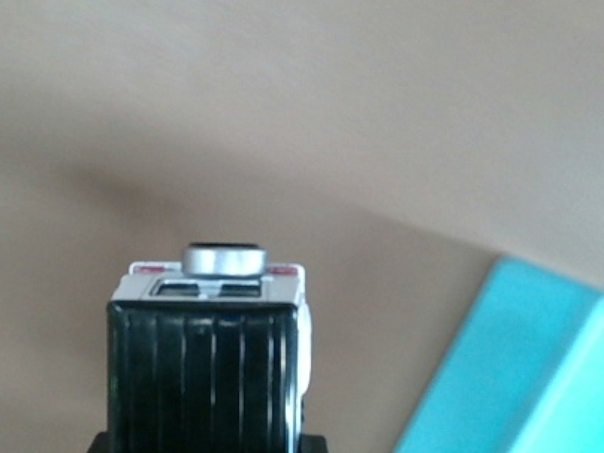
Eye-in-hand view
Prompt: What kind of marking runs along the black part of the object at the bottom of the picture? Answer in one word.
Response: Stripes

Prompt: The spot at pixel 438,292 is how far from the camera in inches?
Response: 15.8 inches

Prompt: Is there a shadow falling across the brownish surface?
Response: Yes, a darker shadow falls across part of the surface.

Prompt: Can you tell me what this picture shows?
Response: A black and white object with a round silvery piece on top sits at the bottom of the view, in front of a plain beige-brown surface with a turquoise object at the lower right.

